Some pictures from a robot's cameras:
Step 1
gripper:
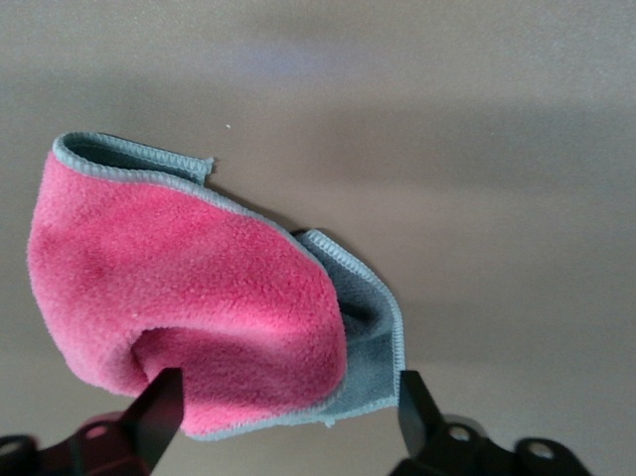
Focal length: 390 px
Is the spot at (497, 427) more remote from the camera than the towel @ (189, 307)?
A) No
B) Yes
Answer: B
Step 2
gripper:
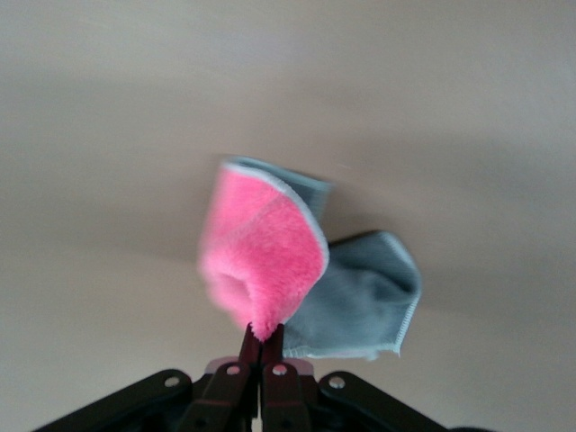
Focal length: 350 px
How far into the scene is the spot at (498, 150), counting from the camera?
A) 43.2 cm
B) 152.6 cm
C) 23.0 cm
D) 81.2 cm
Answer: C
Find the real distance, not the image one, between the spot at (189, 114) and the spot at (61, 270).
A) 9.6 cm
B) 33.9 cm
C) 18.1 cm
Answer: C
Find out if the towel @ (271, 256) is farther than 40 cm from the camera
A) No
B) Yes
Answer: A
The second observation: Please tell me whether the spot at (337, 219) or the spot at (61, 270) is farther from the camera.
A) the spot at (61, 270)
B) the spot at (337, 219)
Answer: A
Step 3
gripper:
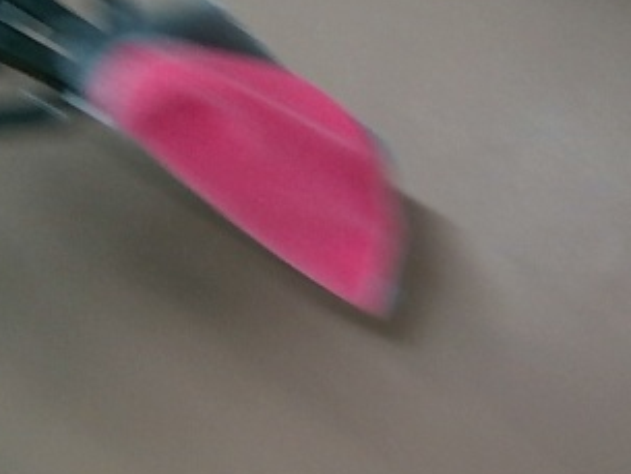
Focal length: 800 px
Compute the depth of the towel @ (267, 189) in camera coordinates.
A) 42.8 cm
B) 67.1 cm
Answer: A
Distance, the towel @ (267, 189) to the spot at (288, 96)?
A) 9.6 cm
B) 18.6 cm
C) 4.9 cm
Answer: C
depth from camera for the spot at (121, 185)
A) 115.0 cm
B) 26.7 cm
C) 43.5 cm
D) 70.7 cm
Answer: D
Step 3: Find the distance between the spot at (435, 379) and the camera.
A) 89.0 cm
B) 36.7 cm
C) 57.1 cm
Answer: C
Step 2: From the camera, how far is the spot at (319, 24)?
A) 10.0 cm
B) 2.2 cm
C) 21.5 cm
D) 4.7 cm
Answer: C
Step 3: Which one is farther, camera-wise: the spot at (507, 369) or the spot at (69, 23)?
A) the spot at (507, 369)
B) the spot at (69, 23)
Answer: A
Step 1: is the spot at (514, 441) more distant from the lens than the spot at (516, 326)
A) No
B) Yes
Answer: B
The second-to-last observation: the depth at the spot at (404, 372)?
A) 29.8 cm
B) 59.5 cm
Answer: A
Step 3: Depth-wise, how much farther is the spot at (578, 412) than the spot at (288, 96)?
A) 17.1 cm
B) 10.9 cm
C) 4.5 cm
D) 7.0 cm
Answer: B
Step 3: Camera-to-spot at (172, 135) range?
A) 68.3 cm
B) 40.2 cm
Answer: B
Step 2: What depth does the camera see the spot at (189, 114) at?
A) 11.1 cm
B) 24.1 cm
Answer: B
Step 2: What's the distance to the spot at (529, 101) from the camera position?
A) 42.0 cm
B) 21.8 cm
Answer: B
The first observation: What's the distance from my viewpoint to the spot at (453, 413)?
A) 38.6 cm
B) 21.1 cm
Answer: B
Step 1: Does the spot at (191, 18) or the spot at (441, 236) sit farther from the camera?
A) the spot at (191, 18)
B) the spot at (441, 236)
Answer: B
